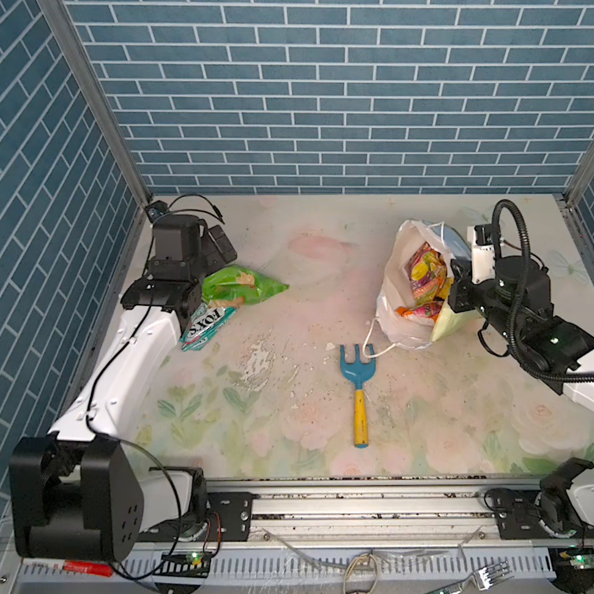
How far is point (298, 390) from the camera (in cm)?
89.8
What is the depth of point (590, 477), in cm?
64.0
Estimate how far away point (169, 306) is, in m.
0.56
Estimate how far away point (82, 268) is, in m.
0.99
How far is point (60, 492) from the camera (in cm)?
43.4
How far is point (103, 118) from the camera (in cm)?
106.4
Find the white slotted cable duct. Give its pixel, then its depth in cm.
(284, 564), 71.4 cm
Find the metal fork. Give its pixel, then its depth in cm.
(490, 574), 69.2 cm
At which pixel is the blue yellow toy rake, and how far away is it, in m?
(360, 371), 0.903 m
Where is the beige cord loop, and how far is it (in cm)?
(369, 556), 70.5 cm
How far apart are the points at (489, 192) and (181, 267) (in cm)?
93.3
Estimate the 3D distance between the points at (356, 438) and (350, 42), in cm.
79.2
